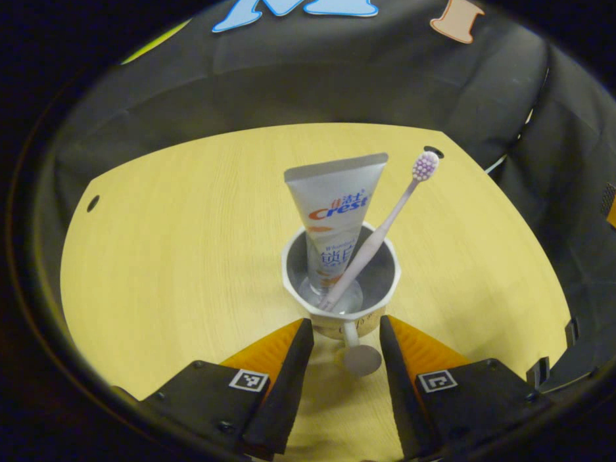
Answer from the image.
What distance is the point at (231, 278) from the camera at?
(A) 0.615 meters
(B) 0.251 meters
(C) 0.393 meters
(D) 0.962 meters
(B) 0.251 meters

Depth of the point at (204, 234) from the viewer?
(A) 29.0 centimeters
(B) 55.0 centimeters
(A) 29.0 centimeters

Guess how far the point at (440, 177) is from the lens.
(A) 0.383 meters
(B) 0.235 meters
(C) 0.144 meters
(A) 0.383 meters

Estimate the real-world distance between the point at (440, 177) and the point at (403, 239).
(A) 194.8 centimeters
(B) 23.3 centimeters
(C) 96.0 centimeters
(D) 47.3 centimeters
(B) 23.3 centimeters

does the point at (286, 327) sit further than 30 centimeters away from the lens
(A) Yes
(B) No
(B) No

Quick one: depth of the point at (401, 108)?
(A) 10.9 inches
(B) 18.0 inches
(B) 18.0 inches

